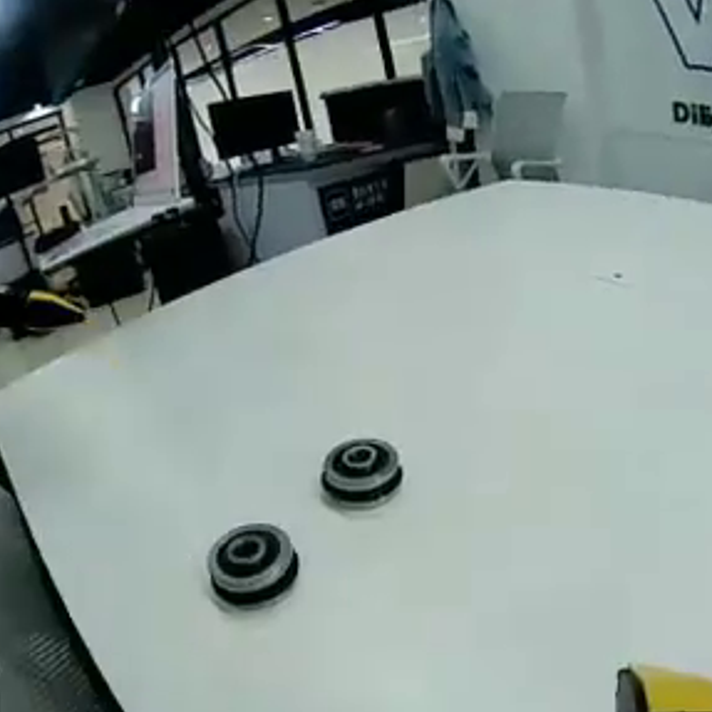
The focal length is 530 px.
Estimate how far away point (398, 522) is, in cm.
26.3
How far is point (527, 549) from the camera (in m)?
0.227
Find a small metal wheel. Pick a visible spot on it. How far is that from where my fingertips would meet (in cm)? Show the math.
Where the fingertips would meet: at (310, 669), depth ≈ 12.5 cm
Small metal wheel: at (254, 564), depth ≈ 23.5 cm
Ahead = object depth - fingertip depth = 23.5 - 12.5 = 11.0 cm
Right of the fingertips ≈ -2.3 cm
Down from the fingertips ≈ 0.0 cm
Total distance = √(ahead² + right² + down²) = √(11.0² + (-2.3)² + 0.0²) = 11.2 cm
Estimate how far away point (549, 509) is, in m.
0.243
